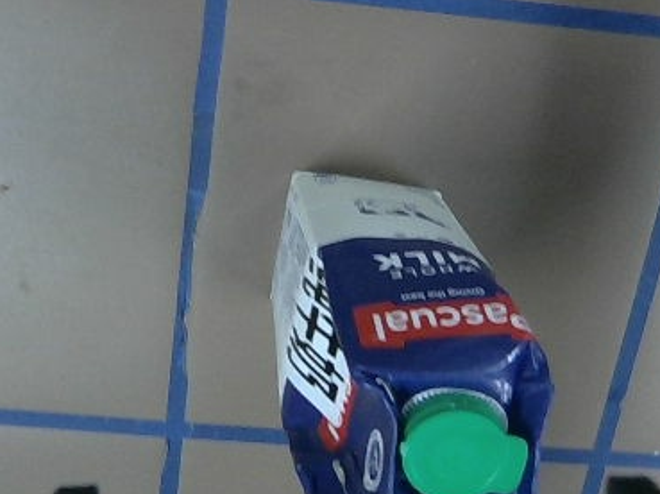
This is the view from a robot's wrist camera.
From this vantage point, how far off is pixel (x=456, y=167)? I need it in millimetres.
414

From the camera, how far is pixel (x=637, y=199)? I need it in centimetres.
43.0

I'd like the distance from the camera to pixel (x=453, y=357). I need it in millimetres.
251

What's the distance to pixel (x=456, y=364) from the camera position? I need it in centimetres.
24.9

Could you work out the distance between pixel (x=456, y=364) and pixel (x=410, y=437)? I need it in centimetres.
2.5

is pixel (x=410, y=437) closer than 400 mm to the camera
Yes

